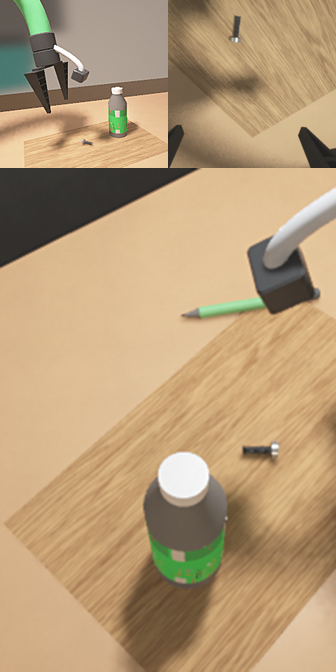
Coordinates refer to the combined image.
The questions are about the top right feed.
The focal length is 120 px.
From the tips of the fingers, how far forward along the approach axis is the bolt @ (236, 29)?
approximately 11.4 cm
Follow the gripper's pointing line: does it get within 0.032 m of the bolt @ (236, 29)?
nope
